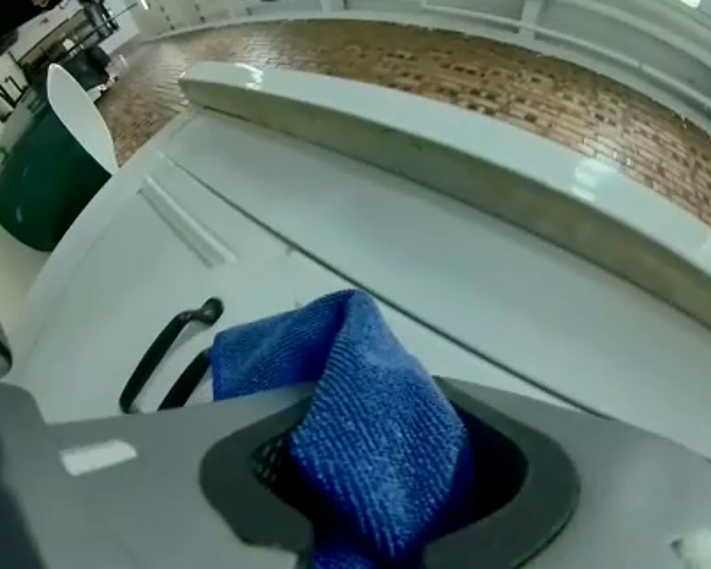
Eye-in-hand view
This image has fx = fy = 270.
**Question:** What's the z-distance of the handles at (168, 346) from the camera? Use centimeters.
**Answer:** 16 centimeters

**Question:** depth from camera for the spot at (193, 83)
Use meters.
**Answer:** 0.27 meters

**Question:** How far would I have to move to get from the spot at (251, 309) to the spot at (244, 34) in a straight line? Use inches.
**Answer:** 122 inches

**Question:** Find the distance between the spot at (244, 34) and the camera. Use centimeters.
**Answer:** 186 centimeters

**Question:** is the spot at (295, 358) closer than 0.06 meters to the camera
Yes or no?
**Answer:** No

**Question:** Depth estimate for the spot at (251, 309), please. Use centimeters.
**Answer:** 18 centimeters

